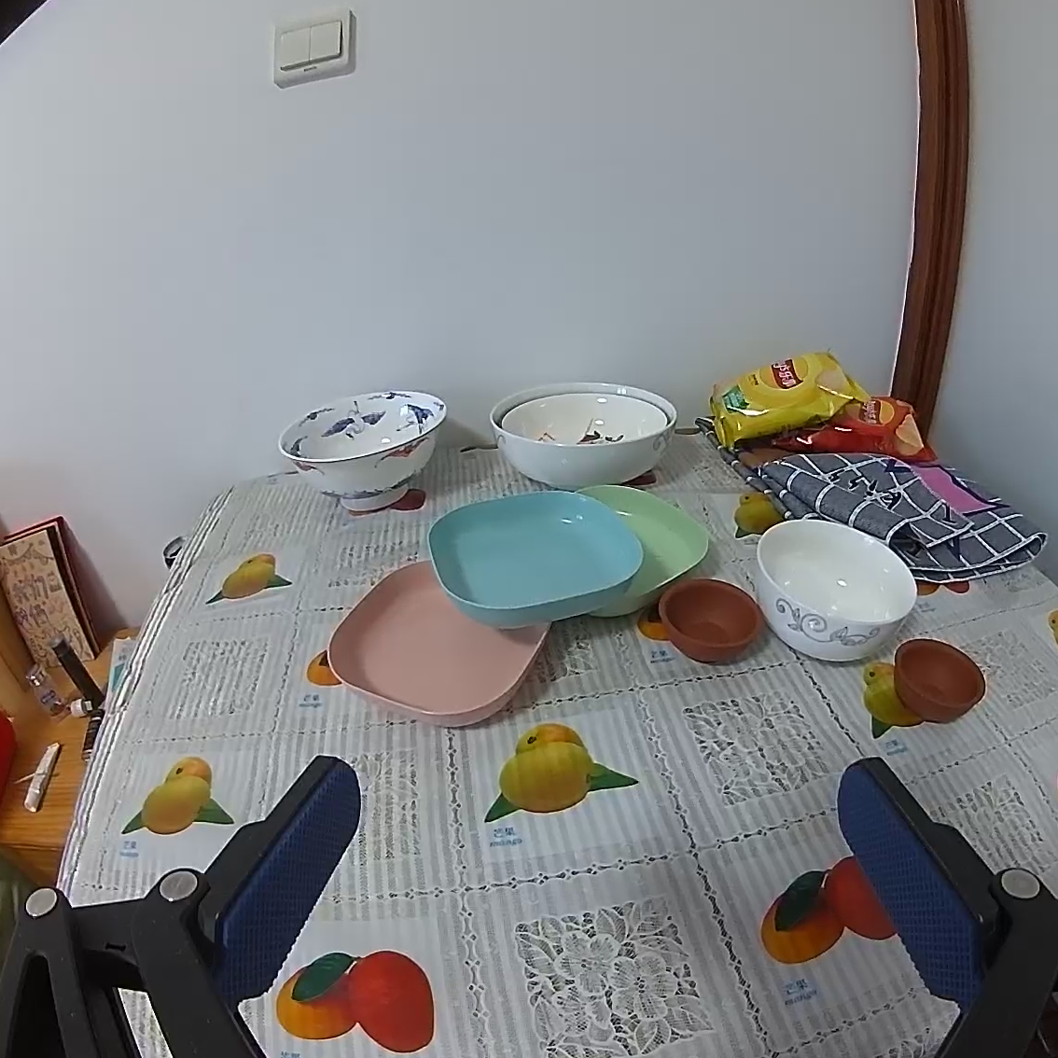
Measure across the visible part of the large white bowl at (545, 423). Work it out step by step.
Actual size ≈ 16.8 cm
Edge pixels: (495, 436), (669, 436)
Size in the image = 669 - 495 = 174 px
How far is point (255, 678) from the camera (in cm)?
36.9
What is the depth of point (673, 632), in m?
0.38
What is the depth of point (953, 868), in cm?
7.0
